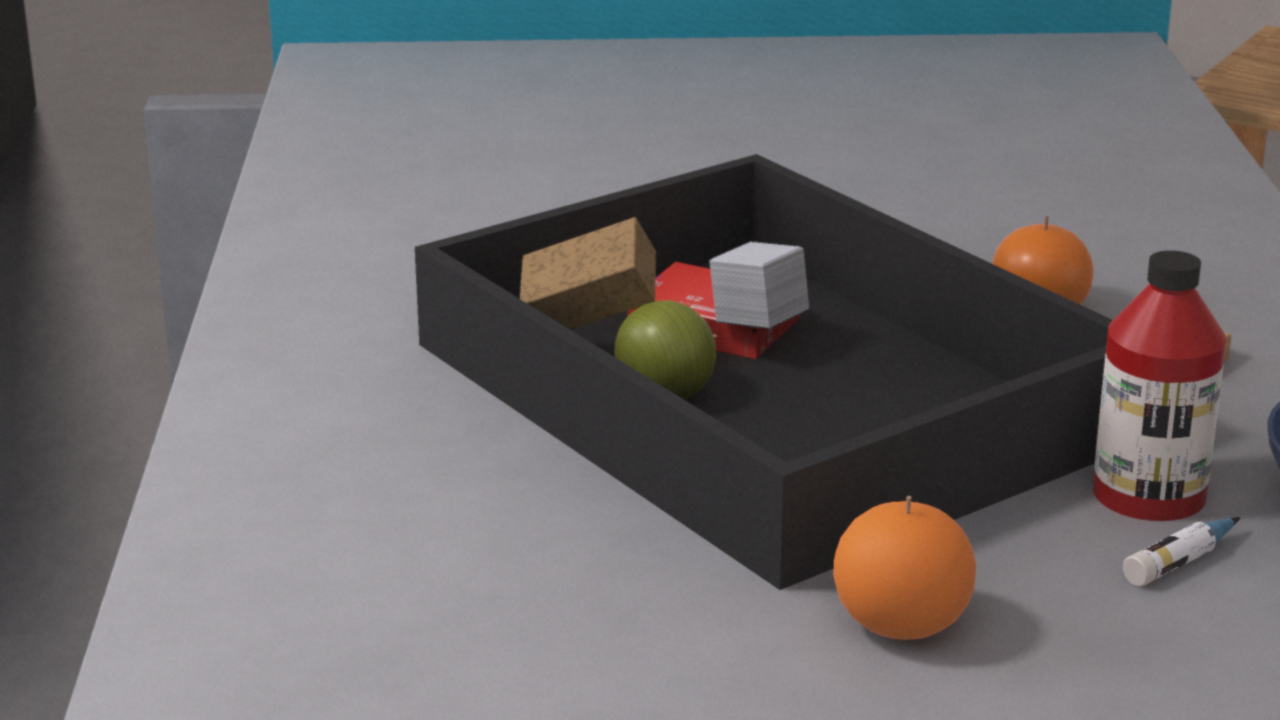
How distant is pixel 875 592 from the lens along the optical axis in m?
1.230

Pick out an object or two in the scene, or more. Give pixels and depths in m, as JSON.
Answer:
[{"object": "block", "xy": [759, 285], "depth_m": 1.530}, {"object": "box", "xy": [591, 275], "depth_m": 1.496}]

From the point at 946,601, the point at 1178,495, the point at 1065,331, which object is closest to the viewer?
the point at 946,601

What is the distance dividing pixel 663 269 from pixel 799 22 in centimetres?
59.2

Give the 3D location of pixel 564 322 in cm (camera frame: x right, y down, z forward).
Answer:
(-5.0, -2.5, 151.8)

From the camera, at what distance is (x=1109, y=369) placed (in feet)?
4.485

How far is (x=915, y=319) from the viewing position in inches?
63.26

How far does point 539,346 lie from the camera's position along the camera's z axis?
1.465m

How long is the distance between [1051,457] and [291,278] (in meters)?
0.602

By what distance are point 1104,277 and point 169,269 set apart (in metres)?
1.533

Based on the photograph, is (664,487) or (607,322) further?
(607,322)

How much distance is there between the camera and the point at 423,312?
1.584 m

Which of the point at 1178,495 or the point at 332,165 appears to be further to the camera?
the point at 332,165

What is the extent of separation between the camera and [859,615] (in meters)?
1.246

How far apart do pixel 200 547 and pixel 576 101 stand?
2.638 ft

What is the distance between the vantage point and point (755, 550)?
1.322 metres

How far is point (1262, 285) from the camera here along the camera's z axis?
1.692m

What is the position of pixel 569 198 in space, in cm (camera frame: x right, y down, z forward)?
(-5.7, -13.0, 184.6)
